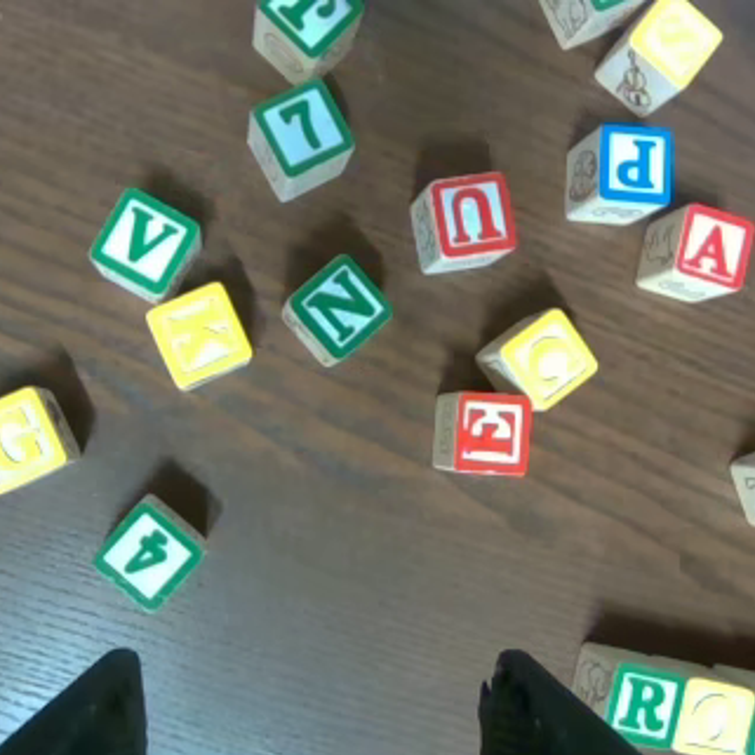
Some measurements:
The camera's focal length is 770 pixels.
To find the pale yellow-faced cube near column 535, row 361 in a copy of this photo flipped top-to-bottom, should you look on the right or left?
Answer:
right
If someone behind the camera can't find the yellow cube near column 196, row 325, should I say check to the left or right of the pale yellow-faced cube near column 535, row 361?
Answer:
left
